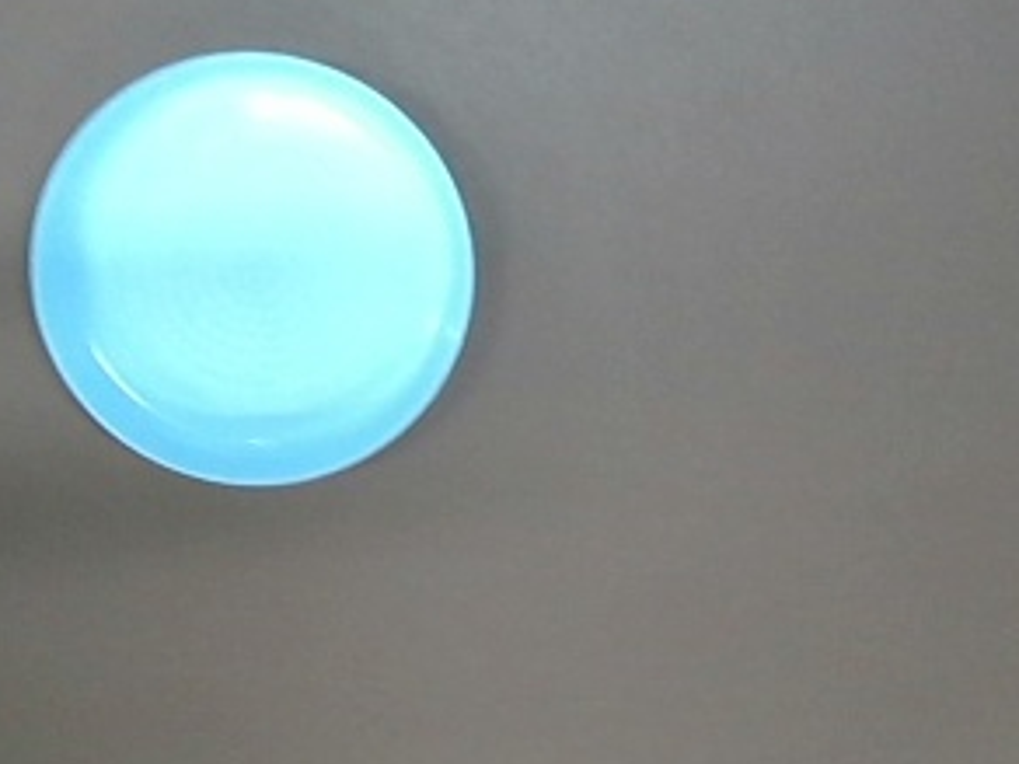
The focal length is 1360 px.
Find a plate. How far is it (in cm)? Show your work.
Pixel: (253, 263)
Edges: (29, 270), (476, 270)
Apparent size = 476 - 29 = 447 px
Real size ~ 18.9 cm
Depth = focal length * real size / apparent size = 1360 * 18.9 / 447 = 57.5 cm
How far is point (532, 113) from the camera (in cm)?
59.3
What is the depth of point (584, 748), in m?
0.651
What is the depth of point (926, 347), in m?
0.634
